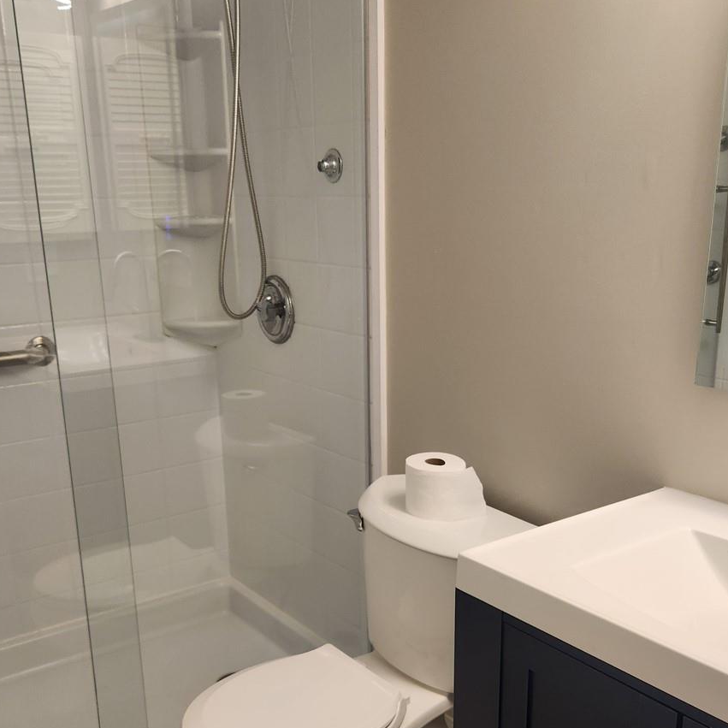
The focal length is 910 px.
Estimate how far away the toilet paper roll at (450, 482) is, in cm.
179.5
